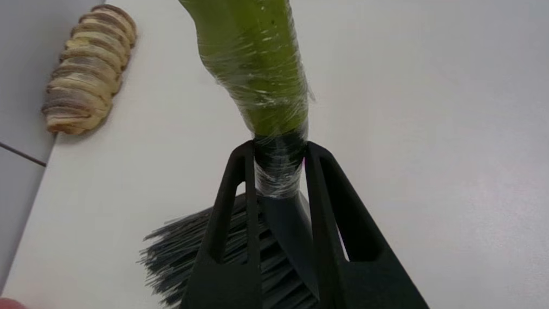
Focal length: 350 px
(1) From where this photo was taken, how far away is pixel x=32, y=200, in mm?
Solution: 332 millimetres
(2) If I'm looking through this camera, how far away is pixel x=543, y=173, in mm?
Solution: 244 millimetres
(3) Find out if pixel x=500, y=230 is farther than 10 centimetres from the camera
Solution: yes
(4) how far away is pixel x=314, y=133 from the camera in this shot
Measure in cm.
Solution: 30.1 centimetres
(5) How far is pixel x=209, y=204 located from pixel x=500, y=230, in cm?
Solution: 21.5 centimetres
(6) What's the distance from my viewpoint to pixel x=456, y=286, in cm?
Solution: 22.9 centimetres
